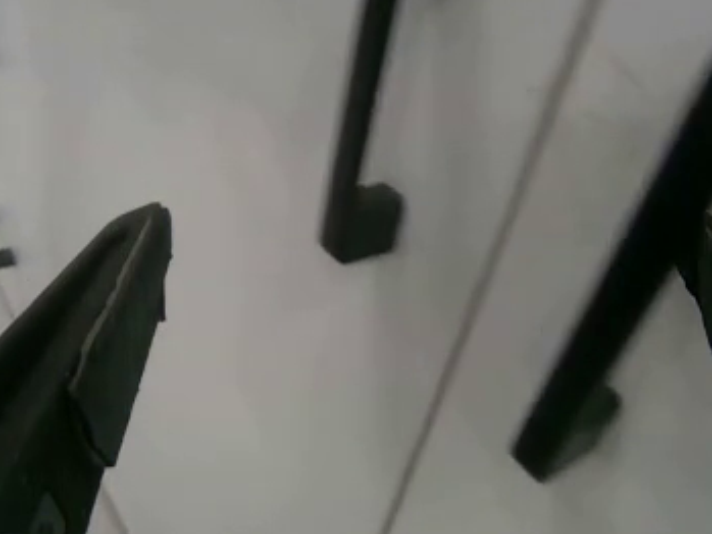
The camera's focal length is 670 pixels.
- Is point <651, 141> nearer to the camera than point <447, 43>, or the other way round?
1) point <447, 43> 2) point <651, 141>
- 2
- camera to point <498, 208> distance pls
1) 7.0 in 2) 3.4 in
- 1
- the depth at point <547, 147>?
1) 9.6 in 2) 6.4 in
- 2
- Could you work out the distance between point <260, 512> and point <86, 461>?
1) 6.8 in 2) 11.3 in 3) 4.2 in
- 2
- Please identify which of point <260, 512> and point <23, 437> is nearest the camera.
1) point <260, 512> 2) point <23, 437>
- 2
- Camera distance of point <86, 461>?
1) 3.7 in 2) 2.1 in
- 1
- Can you estimate how far point <447, 43> is from point <547, 147>?
1) 1.5 in 2) 1.0 in
- 1
